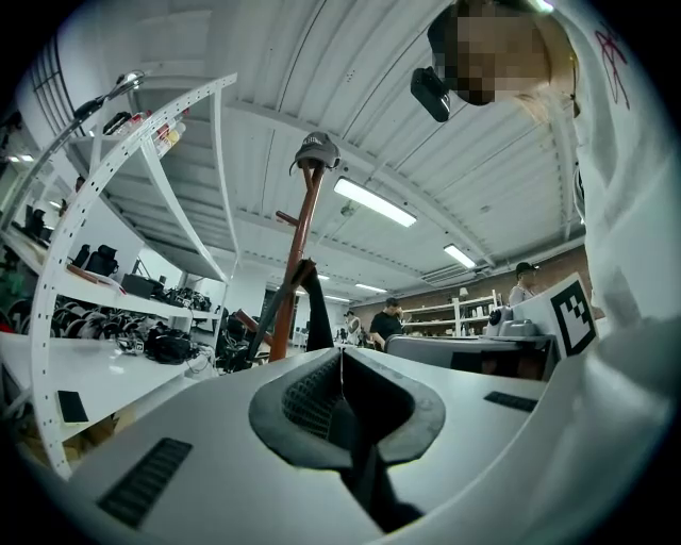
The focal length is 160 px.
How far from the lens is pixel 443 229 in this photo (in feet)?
8.482

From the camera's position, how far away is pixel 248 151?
1581 mm

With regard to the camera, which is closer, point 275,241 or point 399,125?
point 399,125

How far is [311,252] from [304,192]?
175.1 cm

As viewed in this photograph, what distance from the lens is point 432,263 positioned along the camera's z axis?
3849mm

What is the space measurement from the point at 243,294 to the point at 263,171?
4214 millimetres

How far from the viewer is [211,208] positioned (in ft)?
3.593

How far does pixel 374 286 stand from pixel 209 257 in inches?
176.52

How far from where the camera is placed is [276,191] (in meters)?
2.234

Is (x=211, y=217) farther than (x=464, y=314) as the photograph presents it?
No

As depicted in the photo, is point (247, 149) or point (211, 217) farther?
point (247, 149)

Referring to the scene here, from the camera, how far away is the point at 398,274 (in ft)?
14.356

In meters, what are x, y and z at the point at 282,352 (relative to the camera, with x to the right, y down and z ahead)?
(-0.108, 0.157, 0.279)

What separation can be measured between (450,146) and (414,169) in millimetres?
505

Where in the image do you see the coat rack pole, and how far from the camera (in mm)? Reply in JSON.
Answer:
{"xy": [301, 241], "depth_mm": 364}

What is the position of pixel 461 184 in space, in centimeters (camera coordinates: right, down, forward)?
(163.3, -115.2, 169.5)

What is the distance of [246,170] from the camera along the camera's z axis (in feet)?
6.092

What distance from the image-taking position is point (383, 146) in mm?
1470
